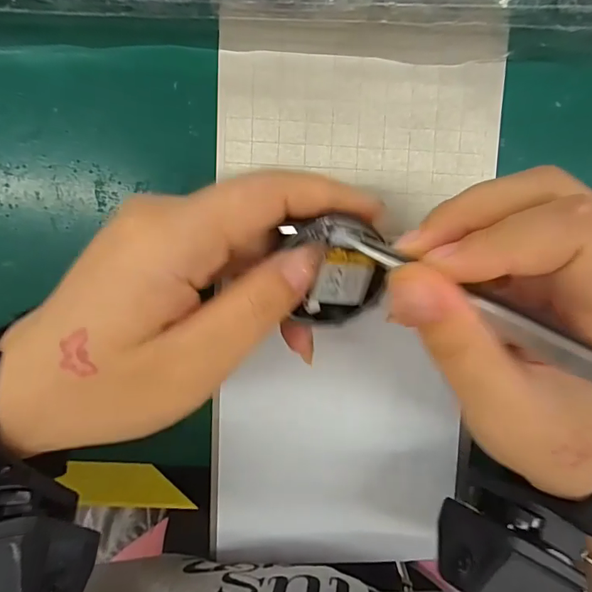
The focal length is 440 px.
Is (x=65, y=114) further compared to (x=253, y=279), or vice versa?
(x=65, y=114)

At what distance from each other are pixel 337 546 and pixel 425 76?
237mm

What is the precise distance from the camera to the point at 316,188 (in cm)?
13.9

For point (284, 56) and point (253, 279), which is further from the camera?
point (284, 56)

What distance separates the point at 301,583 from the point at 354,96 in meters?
0.218

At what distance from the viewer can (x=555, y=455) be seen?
0.137 metres

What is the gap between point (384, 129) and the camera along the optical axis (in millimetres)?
196

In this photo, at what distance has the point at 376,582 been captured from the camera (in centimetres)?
26.1

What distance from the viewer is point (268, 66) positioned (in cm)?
18.5

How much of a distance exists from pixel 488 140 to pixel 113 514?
34.7 cm

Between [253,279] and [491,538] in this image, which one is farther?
[491,538]

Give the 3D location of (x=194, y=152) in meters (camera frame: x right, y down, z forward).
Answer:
(-0.045, -0.065, 0.195)

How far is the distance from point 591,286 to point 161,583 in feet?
0.709

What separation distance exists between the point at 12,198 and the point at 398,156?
0.173 m

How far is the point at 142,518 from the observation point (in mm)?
327

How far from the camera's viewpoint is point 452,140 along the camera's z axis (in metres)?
0.198

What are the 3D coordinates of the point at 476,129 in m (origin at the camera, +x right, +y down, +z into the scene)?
(0.084, -0.079, 0.196)

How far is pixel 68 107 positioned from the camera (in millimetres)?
188

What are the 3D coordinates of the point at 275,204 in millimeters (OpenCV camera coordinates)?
(-6, -29, 136)

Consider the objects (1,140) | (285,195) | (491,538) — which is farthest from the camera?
(1,140)

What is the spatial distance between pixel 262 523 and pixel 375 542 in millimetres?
60

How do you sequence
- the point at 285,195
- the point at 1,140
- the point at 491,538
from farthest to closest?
1. the point at 1,140
2. the point at 491,538
3. the point at 285,195

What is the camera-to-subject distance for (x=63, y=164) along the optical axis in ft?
0.636
